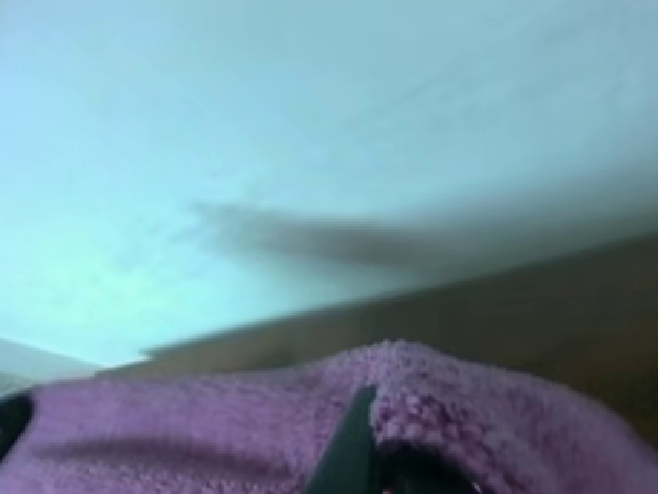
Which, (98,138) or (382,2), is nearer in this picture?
(382,2)

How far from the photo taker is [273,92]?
0.314m

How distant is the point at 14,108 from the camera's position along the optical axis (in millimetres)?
395

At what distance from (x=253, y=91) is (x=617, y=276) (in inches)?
10.35

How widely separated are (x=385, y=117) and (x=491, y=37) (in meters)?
0.084

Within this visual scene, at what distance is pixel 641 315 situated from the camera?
28.6 centimetres

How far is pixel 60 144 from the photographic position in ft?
1.385

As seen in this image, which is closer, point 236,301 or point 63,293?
point 236,301

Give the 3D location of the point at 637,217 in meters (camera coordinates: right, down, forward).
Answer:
(0.202, -0.020, 0.306)

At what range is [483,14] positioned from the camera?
0.234 metres

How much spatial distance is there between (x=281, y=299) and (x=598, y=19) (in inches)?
16.85

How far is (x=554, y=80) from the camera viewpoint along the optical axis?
0.836 ft

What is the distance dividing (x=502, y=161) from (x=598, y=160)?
5.8 centimetres

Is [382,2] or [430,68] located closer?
[382,2]

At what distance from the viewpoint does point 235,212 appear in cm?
44.5

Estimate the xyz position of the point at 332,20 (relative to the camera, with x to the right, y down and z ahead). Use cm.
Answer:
(0.2, -11.9, 26.0)

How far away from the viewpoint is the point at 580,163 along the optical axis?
29.5 centimetres

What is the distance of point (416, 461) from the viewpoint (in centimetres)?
6.7

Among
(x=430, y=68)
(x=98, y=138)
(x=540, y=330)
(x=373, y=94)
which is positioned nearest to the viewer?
(x=430, y=68)

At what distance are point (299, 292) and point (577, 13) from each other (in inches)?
15.34

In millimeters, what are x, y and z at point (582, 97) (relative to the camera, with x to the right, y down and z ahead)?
(139, -82, 259)

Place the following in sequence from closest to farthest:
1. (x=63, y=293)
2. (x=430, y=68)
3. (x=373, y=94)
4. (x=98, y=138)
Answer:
(x=430, y=68) → (x=373, y=94) → (x=98, y=138) → (x=63, y=293)

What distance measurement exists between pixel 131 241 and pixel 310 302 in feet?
0.646
